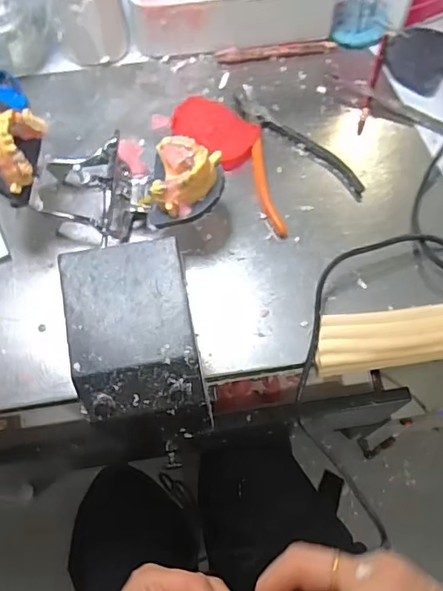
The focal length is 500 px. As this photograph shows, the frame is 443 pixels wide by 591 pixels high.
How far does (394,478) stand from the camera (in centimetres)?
110.1

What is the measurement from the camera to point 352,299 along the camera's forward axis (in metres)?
0.437

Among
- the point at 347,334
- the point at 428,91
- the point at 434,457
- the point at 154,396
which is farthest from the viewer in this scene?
the point at 434,457

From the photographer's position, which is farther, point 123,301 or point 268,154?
point 268,154

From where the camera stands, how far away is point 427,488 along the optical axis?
1.087 metres

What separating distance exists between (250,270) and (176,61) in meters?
0.229

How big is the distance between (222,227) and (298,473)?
1.111 ft

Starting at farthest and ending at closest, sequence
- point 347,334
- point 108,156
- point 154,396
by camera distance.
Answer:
point 108,156, point 347,334, point 154,396

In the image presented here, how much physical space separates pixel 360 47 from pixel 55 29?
0.289 metres

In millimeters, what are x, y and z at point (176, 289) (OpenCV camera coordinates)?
(-29, -2, 350)

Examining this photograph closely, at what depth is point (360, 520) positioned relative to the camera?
1.070 metres

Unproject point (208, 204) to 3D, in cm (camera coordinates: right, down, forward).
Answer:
(-0.9, -6.8, 42.3)

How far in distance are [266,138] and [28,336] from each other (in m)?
0.277

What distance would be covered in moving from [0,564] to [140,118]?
1.045 m

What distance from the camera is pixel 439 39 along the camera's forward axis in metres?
0.538

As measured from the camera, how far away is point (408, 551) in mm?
1054

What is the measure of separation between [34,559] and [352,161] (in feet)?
3.633

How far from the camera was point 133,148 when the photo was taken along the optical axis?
1.650 ft

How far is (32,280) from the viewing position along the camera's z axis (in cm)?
44.7

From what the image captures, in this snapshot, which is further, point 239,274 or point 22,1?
point 22,1

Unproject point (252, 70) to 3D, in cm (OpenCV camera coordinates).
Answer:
(3.1, -20.7, 53.6)

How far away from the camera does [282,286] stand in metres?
0.441
